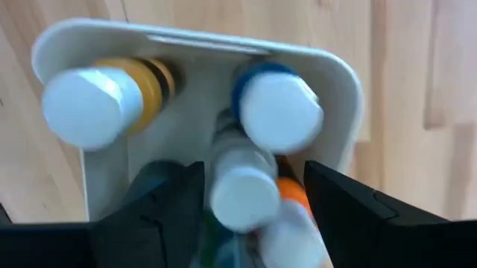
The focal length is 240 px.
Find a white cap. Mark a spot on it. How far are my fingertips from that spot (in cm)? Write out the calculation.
Where the fingertips would meet: pixel (260, 173), depth: about 10.9 cm
White cap: pixel (92, 103), depth: about 8.1 cm
Forward = object depth - fingertip depth = 8.1 - 10.9 = -2.8 cm
Right of the fingertips: about -5.9 cm
Down from the fingertips: about -2.8 cm
Straight-line distance = sqrt(forward^2 + right^2 + down^2) = sqrt((-2.8)^2 + (-5.9)^2 + (-2.8)^2) = 7.1 cm
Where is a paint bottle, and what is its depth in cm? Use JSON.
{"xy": [106, 97], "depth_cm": 8.1}
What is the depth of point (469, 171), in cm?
20.8
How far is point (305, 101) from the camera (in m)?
0.083
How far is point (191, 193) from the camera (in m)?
0.084
